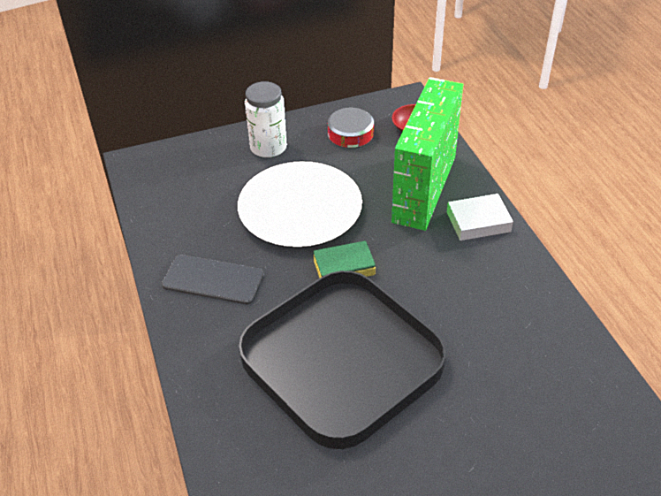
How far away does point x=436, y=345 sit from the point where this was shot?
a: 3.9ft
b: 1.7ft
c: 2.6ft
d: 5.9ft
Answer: a
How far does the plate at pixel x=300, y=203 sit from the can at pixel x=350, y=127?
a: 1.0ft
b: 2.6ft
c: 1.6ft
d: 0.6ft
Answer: d
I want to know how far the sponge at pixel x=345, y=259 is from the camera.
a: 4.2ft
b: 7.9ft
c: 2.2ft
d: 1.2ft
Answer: a
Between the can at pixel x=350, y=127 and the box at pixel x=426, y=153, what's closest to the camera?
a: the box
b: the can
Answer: a
